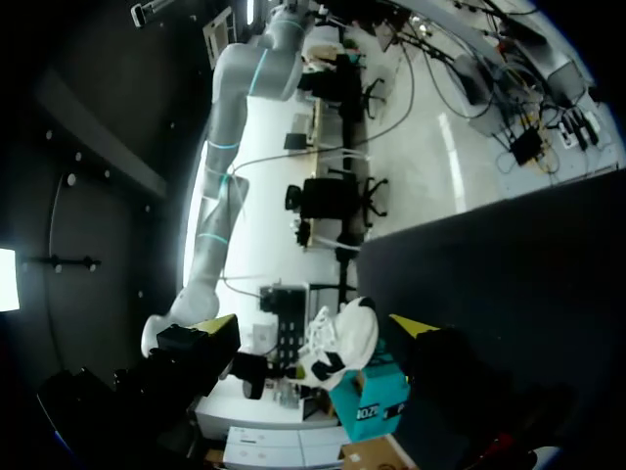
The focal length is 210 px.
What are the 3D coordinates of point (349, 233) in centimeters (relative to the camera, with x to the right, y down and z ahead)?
(53.8, -11.7, 316.7)

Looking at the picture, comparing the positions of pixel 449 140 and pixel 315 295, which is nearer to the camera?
pixel 449 140

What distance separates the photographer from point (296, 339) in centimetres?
269.7

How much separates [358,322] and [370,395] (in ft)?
0.879

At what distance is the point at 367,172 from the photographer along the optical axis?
107.54 inches

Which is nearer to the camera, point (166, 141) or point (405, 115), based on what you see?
point (405, 115)

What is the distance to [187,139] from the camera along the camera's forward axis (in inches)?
107.07

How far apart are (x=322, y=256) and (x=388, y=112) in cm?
231.9

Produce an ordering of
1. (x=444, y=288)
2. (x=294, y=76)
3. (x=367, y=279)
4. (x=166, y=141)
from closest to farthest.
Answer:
(x=294, y=76) → (x=444, y=288) → (x=367, y=279) → (x=166, y=141)

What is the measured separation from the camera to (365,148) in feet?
9.199

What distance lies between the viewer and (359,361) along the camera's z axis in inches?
13.46

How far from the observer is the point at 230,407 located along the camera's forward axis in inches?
99.58

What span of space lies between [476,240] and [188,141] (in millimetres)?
3849

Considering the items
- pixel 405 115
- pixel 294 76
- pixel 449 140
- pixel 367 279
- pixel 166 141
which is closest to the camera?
pixel 294 76

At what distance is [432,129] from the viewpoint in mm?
1342

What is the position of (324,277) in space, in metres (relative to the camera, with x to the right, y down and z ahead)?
(0.148, 0.577, 3.235)

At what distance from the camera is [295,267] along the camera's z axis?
3178 mm

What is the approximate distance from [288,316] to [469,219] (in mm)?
2689

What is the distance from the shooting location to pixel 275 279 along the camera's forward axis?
3109mm

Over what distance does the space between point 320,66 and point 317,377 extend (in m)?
4.179

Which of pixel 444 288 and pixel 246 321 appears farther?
pixel 246 321

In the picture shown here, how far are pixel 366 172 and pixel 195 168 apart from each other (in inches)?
99.11

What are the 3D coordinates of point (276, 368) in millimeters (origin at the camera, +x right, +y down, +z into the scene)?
(-88, 291, 402)
